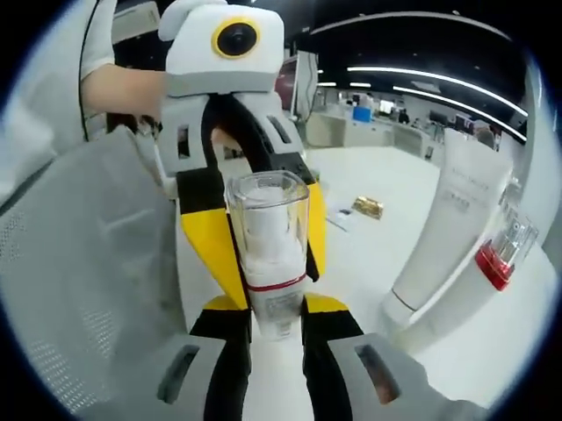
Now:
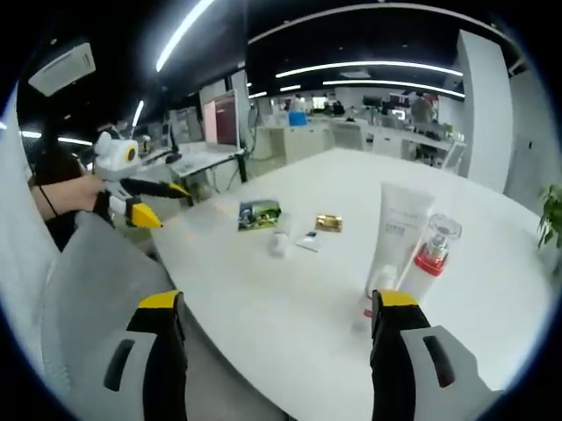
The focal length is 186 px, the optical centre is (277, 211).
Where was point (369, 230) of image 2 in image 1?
[411, 228]
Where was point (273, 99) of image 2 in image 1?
[341, 92]
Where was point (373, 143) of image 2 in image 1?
[431, 158]
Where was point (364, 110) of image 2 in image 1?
[429, 124]
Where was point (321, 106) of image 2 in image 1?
[388, 110]
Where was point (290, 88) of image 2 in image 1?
[360, 84]
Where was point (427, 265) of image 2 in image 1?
[491, 267]
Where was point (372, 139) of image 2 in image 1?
[431, 154]
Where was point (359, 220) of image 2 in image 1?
[403, 215]
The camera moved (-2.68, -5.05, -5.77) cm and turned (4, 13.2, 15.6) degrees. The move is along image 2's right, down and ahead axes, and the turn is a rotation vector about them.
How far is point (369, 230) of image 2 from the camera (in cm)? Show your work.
Match in image 1: (411, 228)
Lens distortion: too large to triangulate
Depth by eye: about 39.8 cm
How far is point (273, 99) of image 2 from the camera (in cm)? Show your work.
Match in image 1: (341, 92)
Lens distortion: too large to triangulate
Depth by eye: about 478.8 cm
